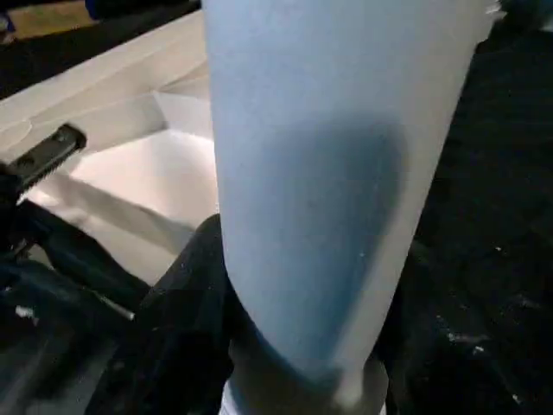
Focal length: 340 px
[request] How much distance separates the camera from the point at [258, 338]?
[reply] 6.9 centimeters
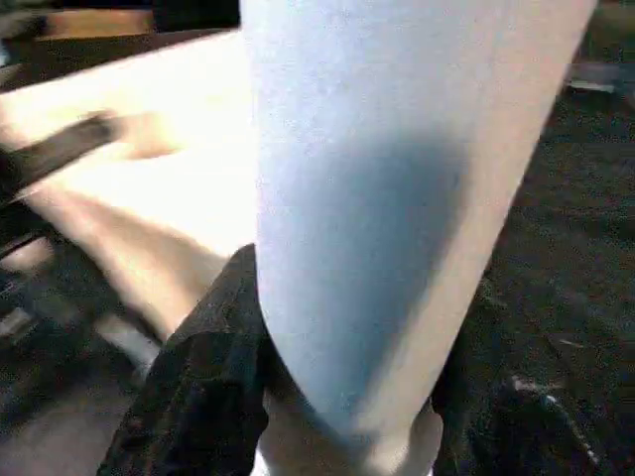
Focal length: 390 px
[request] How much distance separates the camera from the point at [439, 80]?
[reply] 4.6 centimeters
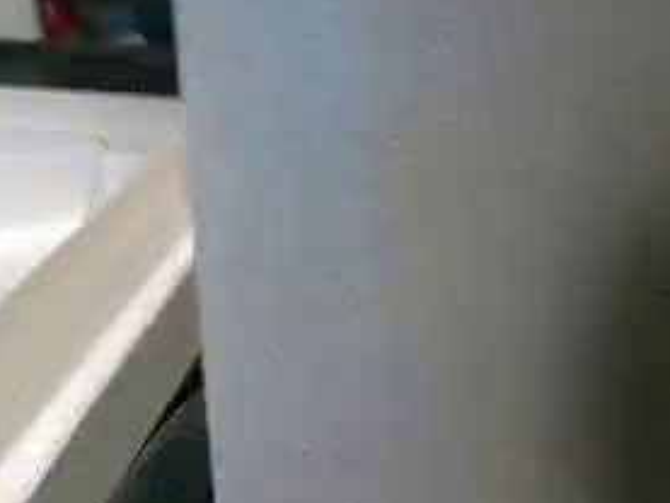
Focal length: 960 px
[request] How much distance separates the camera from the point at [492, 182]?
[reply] 4.7 centimeters
